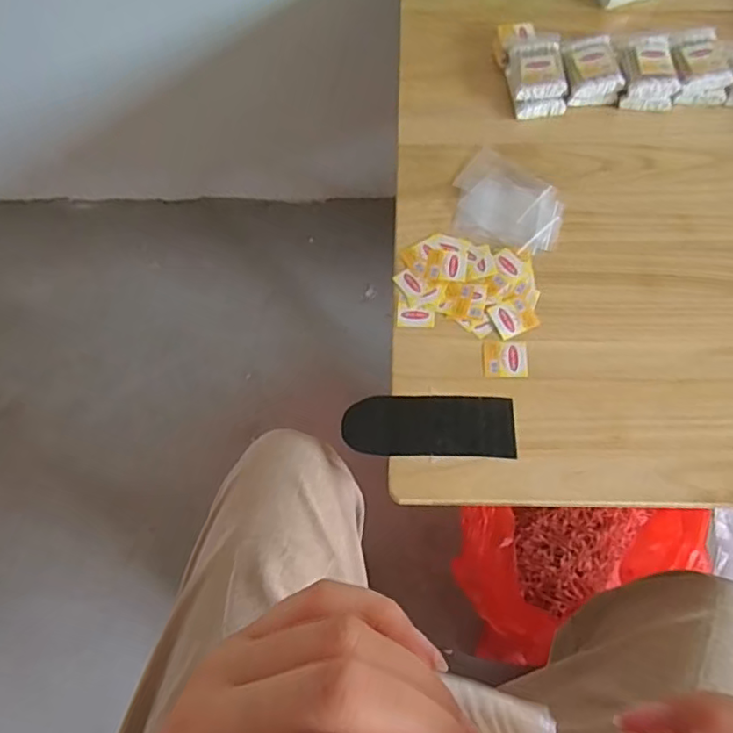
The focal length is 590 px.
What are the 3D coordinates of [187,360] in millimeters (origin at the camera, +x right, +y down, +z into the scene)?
(-359, -9, 1197)

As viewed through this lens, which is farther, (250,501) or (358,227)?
(358,227)

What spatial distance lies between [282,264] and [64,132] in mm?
510

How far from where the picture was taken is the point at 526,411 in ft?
1.879

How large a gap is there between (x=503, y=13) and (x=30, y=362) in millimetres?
1050

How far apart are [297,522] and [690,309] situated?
455mm

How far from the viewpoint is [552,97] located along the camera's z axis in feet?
2.315

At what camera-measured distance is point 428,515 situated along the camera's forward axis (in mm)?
989

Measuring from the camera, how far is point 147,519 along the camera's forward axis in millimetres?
1111

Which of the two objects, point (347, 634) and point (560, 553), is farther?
point (560, 553)

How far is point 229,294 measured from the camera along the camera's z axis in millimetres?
1259

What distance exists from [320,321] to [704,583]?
0.844 m

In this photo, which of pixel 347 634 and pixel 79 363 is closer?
pixel 347 634

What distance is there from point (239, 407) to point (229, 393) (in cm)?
3.4

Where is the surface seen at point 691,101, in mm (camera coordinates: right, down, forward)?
(379, -306, 706)

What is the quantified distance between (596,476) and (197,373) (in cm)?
85.7

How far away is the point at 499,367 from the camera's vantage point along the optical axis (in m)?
0.594

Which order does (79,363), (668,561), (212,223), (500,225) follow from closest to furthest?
(500,225) < (668,561) < (79,363) < (212,223)

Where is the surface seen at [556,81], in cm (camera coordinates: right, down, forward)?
(21.8, -32.4, 70.2)

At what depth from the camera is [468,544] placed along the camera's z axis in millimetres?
749

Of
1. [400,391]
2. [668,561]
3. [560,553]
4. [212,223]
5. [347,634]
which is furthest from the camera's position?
[212,223]

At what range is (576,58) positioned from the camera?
0.715 meters

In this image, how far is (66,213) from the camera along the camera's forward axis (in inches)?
52.13
